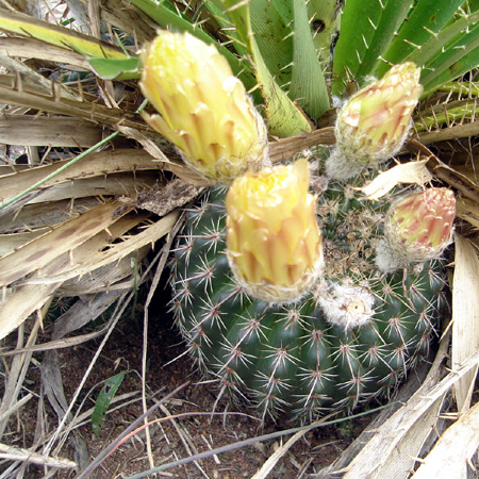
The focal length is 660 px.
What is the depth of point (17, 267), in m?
0.254
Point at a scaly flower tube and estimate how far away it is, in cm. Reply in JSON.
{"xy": [202, 108], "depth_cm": 18.8}
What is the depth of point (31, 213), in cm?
29.1
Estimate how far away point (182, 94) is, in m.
0.185
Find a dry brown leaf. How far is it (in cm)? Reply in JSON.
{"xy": [417, 413], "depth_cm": 25.0}
